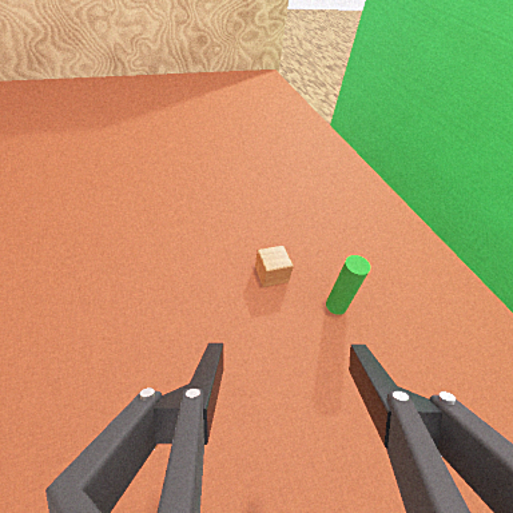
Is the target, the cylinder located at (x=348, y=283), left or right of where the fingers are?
Right for the cylinder located at (x=348, y=283).
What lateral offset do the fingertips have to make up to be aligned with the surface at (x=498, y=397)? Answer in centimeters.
Around 24 cm to the right.
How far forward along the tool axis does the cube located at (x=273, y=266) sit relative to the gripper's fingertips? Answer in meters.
That'd be 0.24 m.
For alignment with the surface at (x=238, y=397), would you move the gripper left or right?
Pretty sure it's left.
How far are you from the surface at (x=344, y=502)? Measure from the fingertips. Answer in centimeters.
Close to 21 cm.
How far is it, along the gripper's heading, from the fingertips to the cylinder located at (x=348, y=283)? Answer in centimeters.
The cylinder located at (x=348, y=283) is 20 cm ahead.
